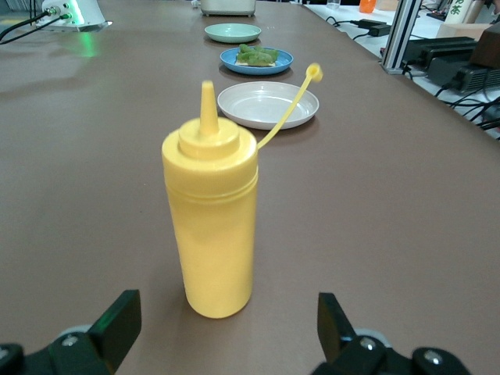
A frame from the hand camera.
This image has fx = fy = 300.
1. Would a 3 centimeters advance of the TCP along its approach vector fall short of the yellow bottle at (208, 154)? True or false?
false
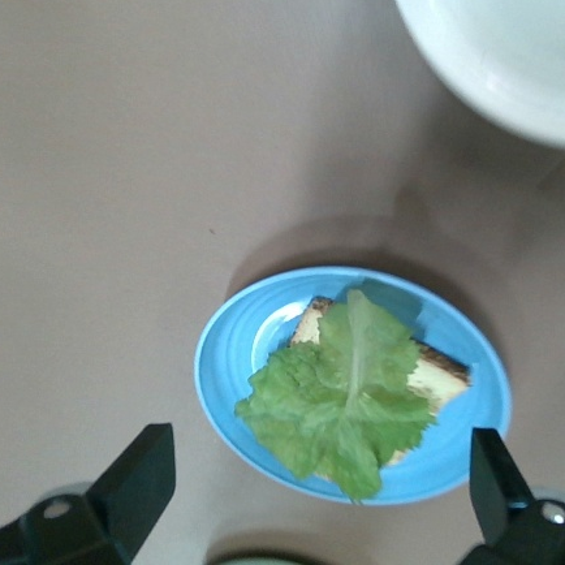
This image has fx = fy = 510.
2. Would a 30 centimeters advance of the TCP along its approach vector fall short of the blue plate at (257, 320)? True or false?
false
